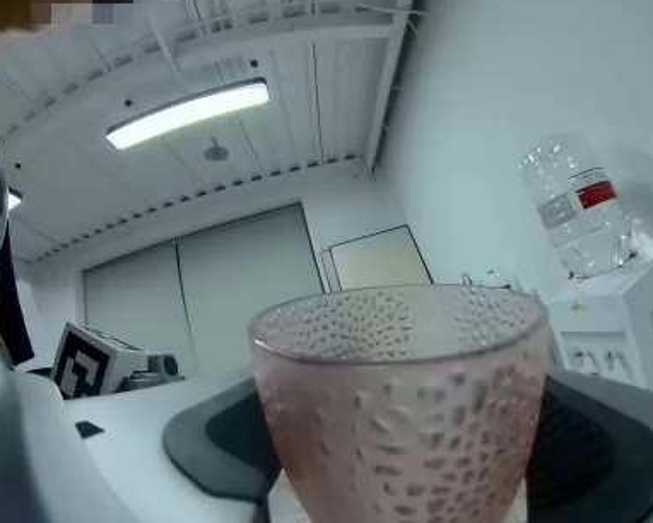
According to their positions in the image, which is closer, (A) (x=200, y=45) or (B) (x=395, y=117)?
(A) (x=200, y=45)

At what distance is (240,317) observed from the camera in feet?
9.860

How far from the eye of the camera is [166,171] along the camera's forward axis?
2672mm

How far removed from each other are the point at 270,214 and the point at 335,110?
4.794 ft

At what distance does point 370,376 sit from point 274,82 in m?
2.453

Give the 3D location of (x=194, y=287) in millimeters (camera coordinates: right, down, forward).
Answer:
(-1600, 330, 3154)

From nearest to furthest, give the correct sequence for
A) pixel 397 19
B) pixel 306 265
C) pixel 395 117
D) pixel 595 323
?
pixel 595 323 → pixel 397 19 → pixel 395 117 → pixel 306 265

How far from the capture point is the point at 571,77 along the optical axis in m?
0.501

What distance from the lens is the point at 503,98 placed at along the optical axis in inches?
34.29

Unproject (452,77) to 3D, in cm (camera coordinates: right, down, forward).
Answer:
(68.9, -110.7, 118.3)

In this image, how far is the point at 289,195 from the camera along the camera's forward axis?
311.3 cm

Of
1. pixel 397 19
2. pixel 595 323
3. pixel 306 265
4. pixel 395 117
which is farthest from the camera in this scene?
pixel 306 265

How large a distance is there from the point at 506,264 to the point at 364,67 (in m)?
1.989

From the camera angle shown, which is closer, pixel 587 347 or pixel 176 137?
pixel 587 347

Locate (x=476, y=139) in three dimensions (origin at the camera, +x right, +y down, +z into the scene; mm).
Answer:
(803, -686, 1167)

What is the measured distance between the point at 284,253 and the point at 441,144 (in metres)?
2.123

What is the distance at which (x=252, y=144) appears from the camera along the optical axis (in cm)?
260.4

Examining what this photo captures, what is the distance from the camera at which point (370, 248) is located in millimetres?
2638

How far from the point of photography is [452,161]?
4.814 ft

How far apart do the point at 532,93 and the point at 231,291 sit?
10.592 ft

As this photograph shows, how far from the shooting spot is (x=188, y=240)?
328.7 cm

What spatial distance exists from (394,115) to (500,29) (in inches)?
57.99
